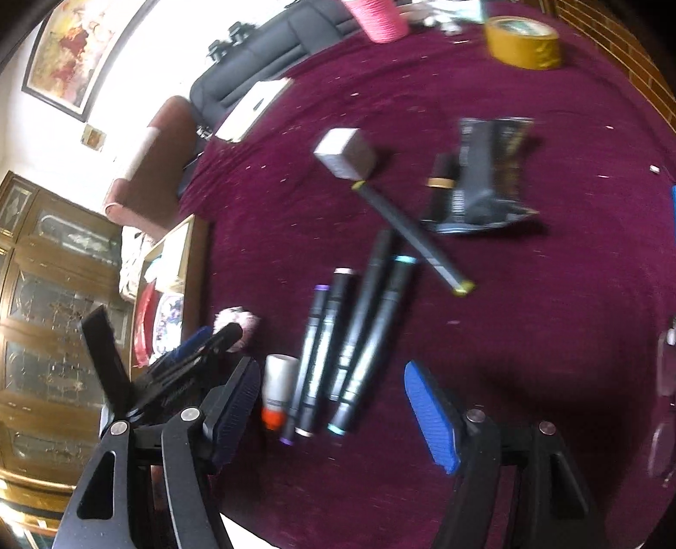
**Question:** Does the surface at x=359, y=212 appear deeper in the image than the surface at x=128, y=173? Yes or no?
**Answer:** no

**Question:** What's the camera depth reading for the surface at x=487, y=115 in inches?
**Answer:** Estimated at 8.2 inches.

**Question:** Estimate depth: the surface at x=547, y=201. (Unit: inches)
**Answer:** Approximately 6.2 inches.

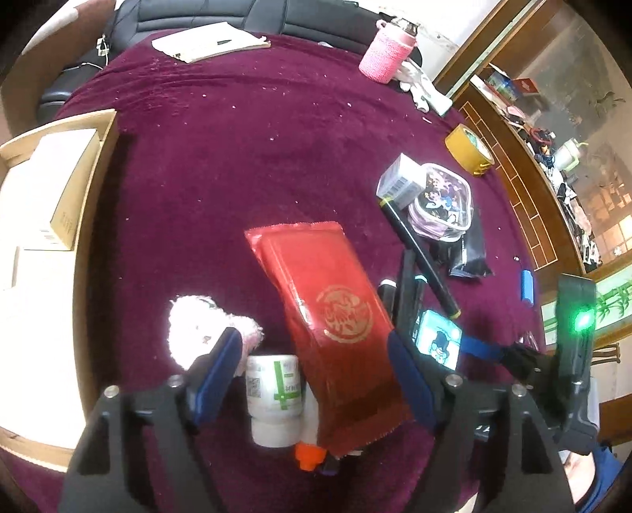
**Question:** Does the surface at x=309, y=177 appear deeper in the image than the surface at x=328, y=254? Yes or no?
**Answer:** yes

**Question:** What's the camera depth reading for the surface at x=351, y=446 in inches?
**Answer:** Estimated at 4.5 inches.

**Question:** Estimate depth: the surface at x=338, y=205. (Unit: inches)
**Answer:** Approximately 9.0 inches.

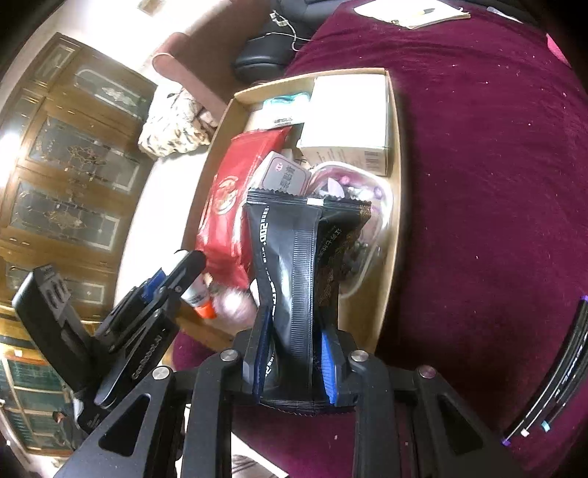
**Question:** Does the surface at x=308, y=286 appear deeper in the image than the surface at x=184, y=242? Yes or no?
**Answer:** no

**Question:** What's the camera depth reading for the surface at x=370, y=237 in inches?
**Answer:** Estimated at 5.9 inches.

**Question:** Estimate depth: the surface at x=249, y=164. (Unit: inches)
**Answer:** Approximately 7.6 inches.

